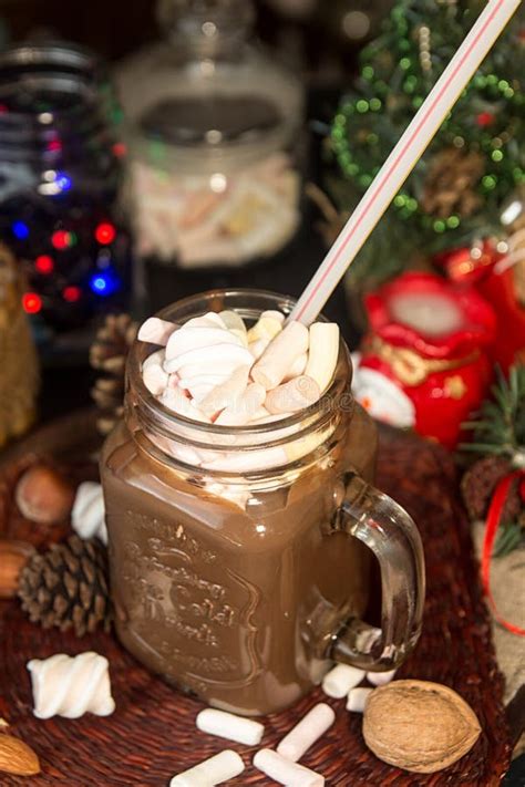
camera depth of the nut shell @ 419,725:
582 mm
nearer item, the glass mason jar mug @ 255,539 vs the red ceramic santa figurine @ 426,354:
the glass mason jar mug
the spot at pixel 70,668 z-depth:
614 mm
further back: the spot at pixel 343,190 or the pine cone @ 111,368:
the spot at pixel 343,190
